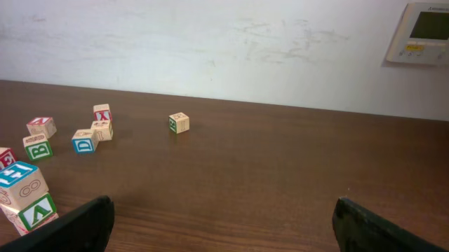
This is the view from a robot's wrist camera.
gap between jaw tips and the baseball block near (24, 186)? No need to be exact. I estimate 9 in.
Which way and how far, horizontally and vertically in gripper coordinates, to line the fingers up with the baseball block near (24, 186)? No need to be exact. The gripper should go 7 in to the left and 3 in down.
